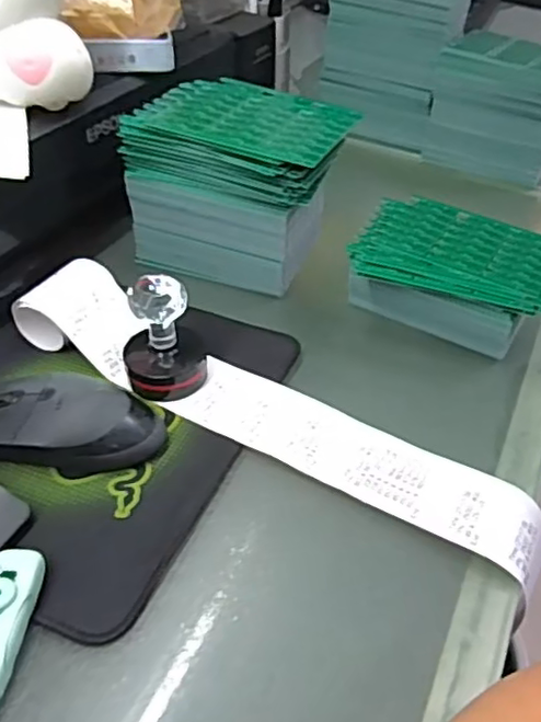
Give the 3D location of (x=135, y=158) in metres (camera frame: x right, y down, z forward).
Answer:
(-0.094, -0.146, 0.498)

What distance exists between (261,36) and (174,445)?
18.44 inches

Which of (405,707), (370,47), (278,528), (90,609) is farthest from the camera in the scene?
(370,47)

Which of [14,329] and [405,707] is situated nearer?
[405,707]

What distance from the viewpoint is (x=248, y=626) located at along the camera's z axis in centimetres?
33.3

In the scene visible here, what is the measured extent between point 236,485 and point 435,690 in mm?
156

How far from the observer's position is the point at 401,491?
385 mm

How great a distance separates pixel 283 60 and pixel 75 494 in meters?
0.576

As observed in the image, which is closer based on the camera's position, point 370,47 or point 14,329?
point 14,329

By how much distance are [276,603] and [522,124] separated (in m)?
0.541

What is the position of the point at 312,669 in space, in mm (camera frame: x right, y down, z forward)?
(22, 150, 318)

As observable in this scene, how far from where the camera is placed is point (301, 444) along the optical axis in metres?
0.414

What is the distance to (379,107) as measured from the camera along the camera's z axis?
0.713 metres

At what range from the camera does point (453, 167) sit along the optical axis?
715 mm

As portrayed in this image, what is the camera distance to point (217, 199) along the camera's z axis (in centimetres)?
49.2

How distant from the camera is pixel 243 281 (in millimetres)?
536

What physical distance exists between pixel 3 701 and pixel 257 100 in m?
0.425

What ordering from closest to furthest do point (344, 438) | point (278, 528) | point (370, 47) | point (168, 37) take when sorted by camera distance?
point (278, 528)
point (344, 438)
point (168, 37)
point (370, 47)

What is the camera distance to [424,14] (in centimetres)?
65.8

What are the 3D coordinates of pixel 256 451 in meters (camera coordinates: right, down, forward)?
(-0.006, 0.056, 0.411)

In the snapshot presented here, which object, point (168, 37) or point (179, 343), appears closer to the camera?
point (179, 343)

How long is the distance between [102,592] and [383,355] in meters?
0.256

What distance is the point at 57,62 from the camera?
0.445 metres
